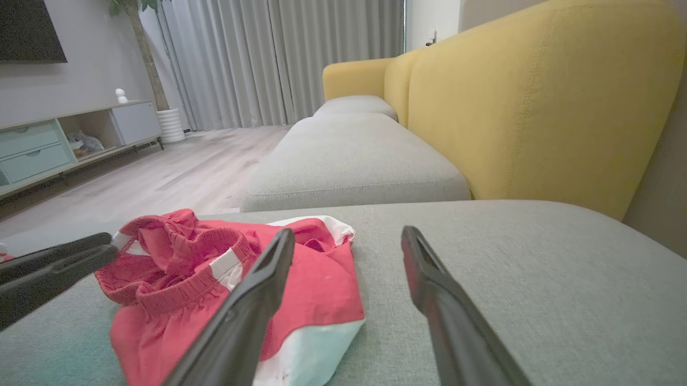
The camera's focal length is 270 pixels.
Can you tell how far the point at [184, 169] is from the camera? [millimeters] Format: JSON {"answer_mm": 2012}
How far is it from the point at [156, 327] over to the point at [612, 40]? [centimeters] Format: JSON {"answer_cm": 72.4}
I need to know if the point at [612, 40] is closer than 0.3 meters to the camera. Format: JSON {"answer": false}
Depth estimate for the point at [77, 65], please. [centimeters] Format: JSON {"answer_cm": 213.2}
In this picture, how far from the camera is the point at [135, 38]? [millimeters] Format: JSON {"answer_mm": 2735}
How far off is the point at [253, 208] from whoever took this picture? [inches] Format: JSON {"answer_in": 23.9}
